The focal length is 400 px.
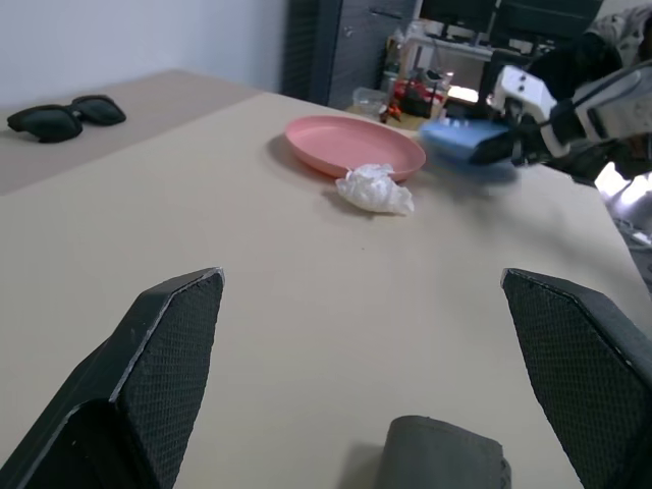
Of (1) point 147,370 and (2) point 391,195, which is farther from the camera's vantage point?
(2) point 391,195

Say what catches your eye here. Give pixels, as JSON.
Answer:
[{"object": "blue plate", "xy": [463, 142]}]

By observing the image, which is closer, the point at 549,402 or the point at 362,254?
the point at 549,402

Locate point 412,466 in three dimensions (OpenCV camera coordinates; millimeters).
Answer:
(40, 101, 184)

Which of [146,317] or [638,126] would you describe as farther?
[638,126]

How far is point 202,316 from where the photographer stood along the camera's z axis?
3.48 inches

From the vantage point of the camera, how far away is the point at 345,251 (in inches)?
14.44

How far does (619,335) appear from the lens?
6.5cm

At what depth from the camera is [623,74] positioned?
406 millimetres

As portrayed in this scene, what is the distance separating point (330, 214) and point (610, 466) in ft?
1.194

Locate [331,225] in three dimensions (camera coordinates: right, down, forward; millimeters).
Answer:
(6, -22, 399)

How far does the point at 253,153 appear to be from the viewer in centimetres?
51.6

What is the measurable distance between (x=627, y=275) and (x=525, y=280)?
0.412m

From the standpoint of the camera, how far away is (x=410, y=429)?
0.198 m

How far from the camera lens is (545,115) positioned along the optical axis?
44.5 centimetres

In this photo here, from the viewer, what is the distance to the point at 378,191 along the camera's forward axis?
41.6 centimetres

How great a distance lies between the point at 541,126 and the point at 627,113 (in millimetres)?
81

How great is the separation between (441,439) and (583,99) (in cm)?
39.9
